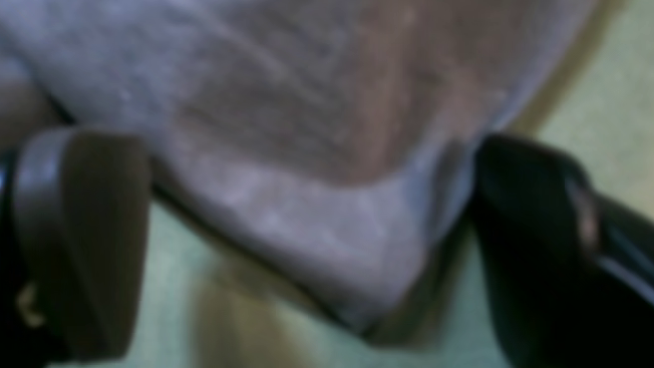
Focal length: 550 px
(1) what is distance of point 394,111 to the camera
Answer in cm.
Solution: Maybe 11.4 cm.
(2) Range to point 541,107, in cm?
Solution: Estimated at 12.2 cm.
(3) Looking at this photo, what's the depth of point 420,90, in cm?
Solution: I'd estimate 11.6 cm.
(4) Depth reading at point 603,129, in cm?
Solution: 13.0 cm.
